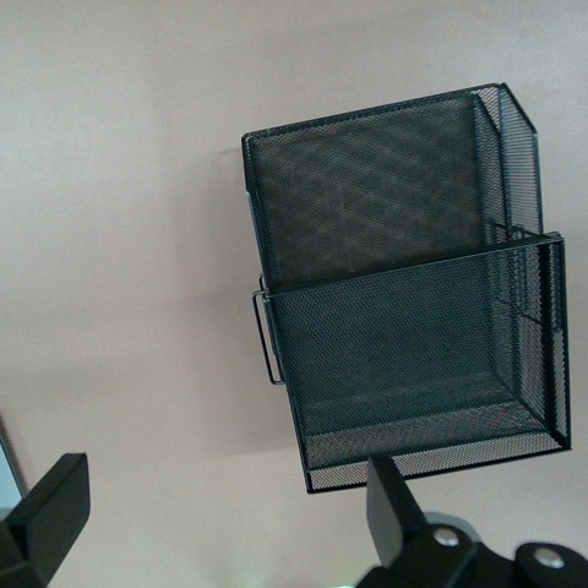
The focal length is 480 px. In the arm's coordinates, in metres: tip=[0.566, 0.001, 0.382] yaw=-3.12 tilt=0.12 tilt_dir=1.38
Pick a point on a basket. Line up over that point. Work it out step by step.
Basket: at (412, 297)
Where the gripper would land: (258, 279)
Gap right in the image ≈ 0.175 m
Gap up in the image ≈ -0.036 m
Image right, in the arm's axes = (cos(yaw), sin(yaw)) = (cos(-3.12), sin(-3.12)) = (-1.000, -0.022)
Image up, in the arm's axes = (-sin(yaw), cos(yaw)) = (0.022, -1.000)
Move = gap right × image right + gap up × image up = 0.175 × (-1.000, -0.022) + (-0.036) × (0.022, -1.000) = (-0.176, 0.032) m
Target = tip + move = (0.566, 0.001) + (-0.176, 0.032) = (0.390, 0.033) m
Distance to move = √((-0.176)² + 0.032²) = 0.179 m
Already lined up (within 0.02 m)? 0.179 ≥ 0.02, so no
